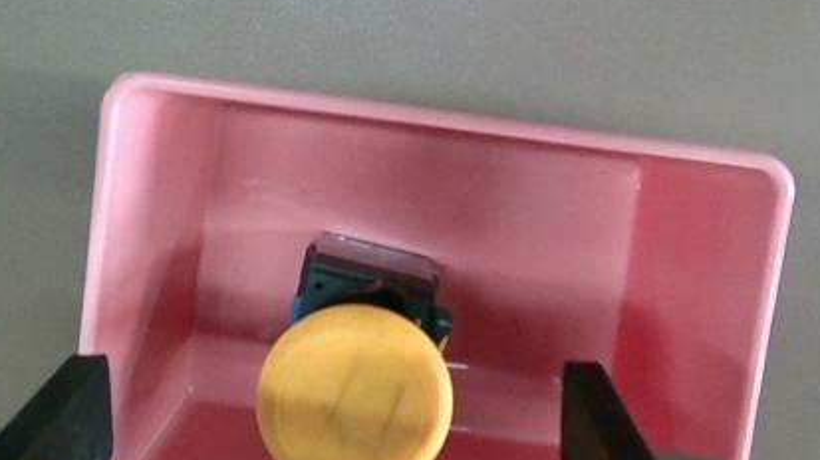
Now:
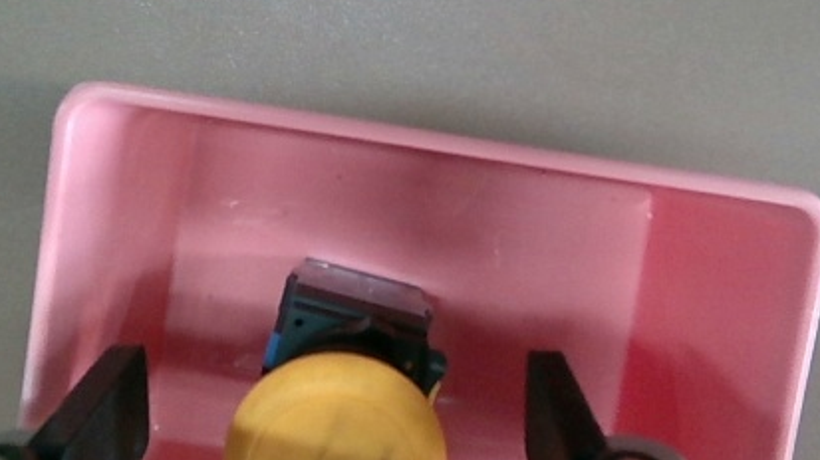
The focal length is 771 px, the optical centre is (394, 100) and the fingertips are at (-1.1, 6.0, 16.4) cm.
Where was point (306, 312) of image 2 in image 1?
[325, 276]
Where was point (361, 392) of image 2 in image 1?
[376, 337]
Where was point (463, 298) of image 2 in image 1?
[469, 267]
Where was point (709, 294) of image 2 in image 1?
[688, 255]
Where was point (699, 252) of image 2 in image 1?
[679, 217]
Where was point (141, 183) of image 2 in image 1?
[174, 166]
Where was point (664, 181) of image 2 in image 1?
[645, 150]
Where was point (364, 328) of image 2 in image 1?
[377, 288]
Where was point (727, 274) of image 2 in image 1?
[703, 236]
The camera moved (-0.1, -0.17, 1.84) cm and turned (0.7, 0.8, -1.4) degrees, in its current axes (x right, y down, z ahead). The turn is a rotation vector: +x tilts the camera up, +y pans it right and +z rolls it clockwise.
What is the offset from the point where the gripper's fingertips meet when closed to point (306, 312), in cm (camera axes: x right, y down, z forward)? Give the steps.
Match in image 1: (325, 276)
Lens distortion: small
Corrected for the turn = (325, 276) rotated by (-0.7, -0.8, 1.4) degrees = (310, 284)
Shift in y = 284 - 312 = -28 px
Pixels from centre = 284 - 100 = 184 px
Depth = (focal length * move down - pixels from centre * move ahead) / shift = (771 * (-0.17) - 184 * 1.84) / (-28) = (-131.07 - 338.56) / (-28) = -469.63 / (-28) = 16.8 cm
Right of the camera = (x - centre x) * depth / focal length = (306 - 394) * 16.8 / 771 = -1.9 cm
Down from the camera = (y - centre y) * depth / focal length = (312 - 100) * 16.8 / 771 = 4.6 cm
From the fingertips = (right, down, depth) - fingertips = (-1.9, 4.6, 16.8) - (-1.1, 6.0, 16.4) = (-0.8, -1.4, 0.4) cm
Between the fingers? maybe
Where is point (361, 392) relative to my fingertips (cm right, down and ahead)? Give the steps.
Match in image 1: (376, 337)
Lens distortion: small
Corrected for the turn = (376, 337) rotated by (-0.7, -0.8, 1.4) degrees = (359, 347)
Shift in y = 347 - 392 = -45 px
Pixels from centre = 347 - 100 = 247 px
Depth = (focal length * move down - pixels from centre * move ahead) / shift = (771 * (-0.17) - 247 * 1.84) / (-45) = (-131.07 - 454.48) / (-45) = -585.55 / (-45) = 13.0 cm
Right of the camera = (x - centre x) * depth / focal length = (361 - 394) * 13.0 / 771 = -0.6 cm
Down from the camera = (y - centre y) * depth / focal length = (392 - 100) * 13.0 / 771 = 4.9 cm
From the fingertips = (right, down, depth) - fingertips = (-0.6, 4.9, 13.0) - (-1.1, 6.0, 16.4) = (0.5, -1.1, -3.4) cm
Between the fingers? maybe
